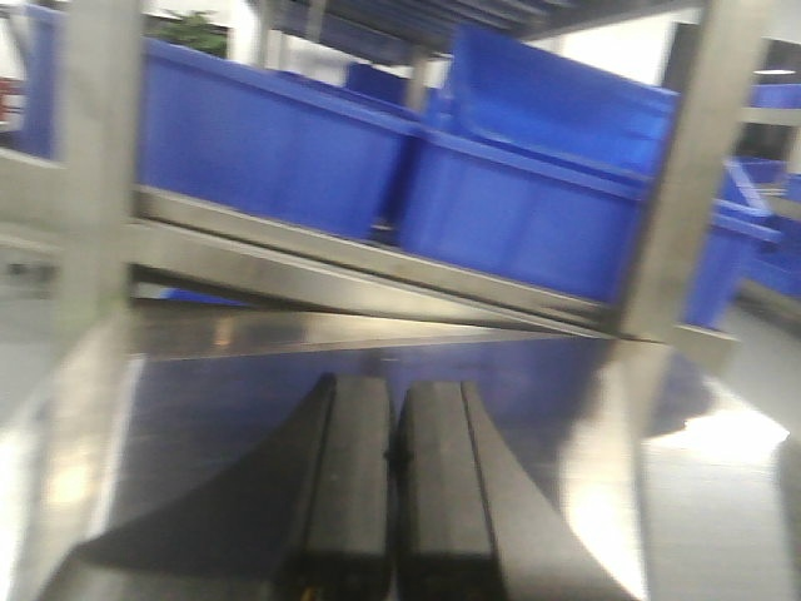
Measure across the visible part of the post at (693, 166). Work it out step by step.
Actual size ≈ 6.2 cm
Endpoints: (666, 159), (720, 174)
Apparent size = √((720 − 666)² + (174 − 159)²) = 56 px
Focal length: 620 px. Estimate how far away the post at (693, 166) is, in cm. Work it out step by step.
Depth = focal length × actual size / apparent size = 620 × 6.2 / 56 = 68.6 cm
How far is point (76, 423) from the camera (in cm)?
37.4
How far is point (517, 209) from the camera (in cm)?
74.7
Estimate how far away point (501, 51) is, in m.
0.95
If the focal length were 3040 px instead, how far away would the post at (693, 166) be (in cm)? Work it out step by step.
Depth = focal length × actual size / apparent size = 3040 × 6.2 / 56 = 336.6 cm
